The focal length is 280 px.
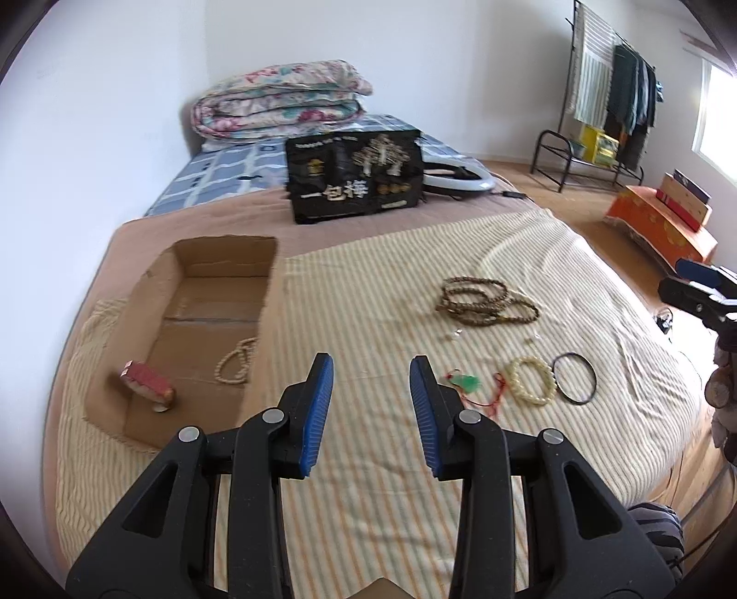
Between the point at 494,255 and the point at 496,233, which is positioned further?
the point at 496,233

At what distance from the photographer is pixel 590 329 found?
300 millimetres

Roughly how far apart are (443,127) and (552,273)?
162.1 centimetres

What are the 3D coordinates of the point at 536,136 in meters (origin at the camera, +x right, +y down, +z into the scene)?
(1.346, -1.236, 1.745)

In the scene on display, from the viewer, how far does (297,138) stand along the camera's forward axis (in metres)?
0.38

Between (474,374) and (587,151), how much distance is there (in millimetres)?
2250

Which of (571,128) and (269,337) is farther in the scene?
(571,128)

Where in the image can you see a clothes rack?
(604, 115)

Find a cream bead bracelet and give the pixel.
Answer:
[530,380]

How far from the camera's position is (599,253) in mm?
1031

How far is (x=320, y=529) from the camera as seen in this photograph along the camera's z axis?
15.9cm

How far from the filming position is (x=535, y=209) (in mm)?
529

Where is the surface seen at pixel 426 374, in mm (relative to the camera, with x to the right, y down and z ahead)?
(20, 29, 95)

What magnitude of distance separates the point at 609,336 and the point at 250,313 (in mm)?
474

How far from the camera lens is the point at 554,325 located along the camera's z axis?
0.31 meters

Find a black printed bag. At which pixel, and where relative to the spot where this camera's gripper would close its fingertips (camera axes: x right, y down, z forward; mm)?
(355,178), offset (-23, -221, 314)

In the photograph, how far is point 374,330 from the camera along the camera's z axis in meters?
0.30

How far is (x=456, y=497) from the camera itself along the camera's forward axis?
6.99 inches

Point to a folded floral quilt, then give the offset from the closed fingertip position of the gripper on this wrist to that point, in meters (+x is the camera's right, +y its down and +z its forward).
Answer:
(281, 99), offset (-0.346, -0.787, 0.768)

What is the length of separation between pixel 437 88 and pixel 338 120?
86.0 centimetres

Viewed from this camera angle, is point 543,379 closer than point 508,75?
Yes

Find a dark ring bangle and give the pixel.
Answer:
(575, 379)

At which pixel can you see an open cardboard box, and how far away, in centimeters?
[217, 295], 32.3 centimeters
